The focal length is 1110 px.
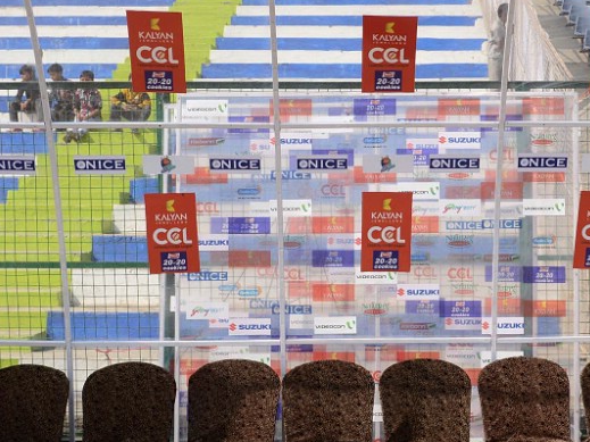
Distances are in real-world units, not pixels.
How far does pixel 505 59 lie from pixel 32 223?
9.16 ft

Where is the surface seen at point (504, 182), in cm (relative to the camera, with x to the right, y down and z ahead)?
(113, -21, 595)

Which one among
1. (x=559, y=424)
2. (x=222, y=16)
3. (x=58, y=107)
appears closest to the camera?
(x=559, y=424)

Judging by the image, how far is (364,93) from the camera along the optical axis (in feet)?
17.6

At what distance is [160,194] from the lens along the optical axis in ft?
16.9

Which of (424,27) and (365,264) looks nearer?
(365,264)

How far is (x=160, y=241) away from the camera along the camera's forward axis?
5238 mm

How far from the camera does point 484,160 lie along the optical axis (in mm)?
5819

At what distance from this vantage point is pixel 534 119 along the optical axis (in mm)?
5732

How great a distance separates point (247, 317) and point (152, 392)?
981 mm

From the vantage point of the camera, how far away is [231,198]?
5920 millimetres

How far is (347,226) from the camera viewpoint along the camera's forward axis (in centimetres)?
594

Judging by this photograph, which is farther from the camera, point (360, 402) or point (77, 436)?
point (77, 436)

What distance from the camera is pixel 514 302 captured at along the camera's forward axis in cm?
577

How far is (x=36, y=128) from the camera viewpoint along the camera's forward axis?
16.6ft

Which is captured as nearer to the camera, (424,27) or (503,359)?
(503,359)

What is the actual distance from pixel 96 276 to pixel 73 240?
0.24m

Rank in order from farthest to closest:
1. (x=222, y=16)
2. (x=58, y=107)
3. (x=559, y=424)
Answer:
(x=222, y=16)
(x=58, y=107)
(x=559, y=424)

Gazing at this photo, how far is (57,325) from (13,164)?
1.43 meters

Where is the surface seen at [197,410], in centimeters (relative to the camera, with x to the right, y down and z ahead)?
(-43, 85, 505)

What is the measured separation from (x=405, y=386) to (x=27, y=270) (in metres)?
2.31

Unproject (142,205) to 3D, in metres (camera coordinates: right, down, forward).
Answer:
(-0.84, -0.09, 6.28)

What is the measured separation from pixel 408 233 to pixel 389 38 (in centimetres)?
97
